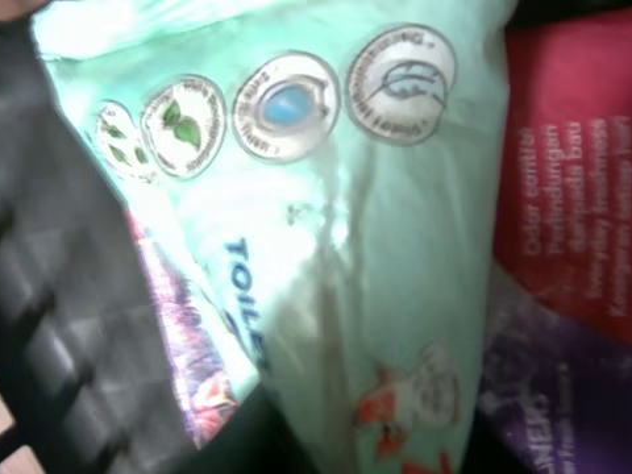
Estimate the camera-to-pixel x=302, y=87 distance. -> 6.8 cm
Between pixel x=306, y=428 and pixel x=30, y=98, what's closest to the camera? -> pixel x=306, y=428
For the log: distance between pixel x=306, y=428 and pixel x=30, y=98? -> 15.0 cm
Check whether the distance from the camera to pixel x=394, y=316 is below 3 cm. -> no
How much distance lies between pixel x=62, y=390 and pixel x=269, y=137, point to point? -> 17.8 cm
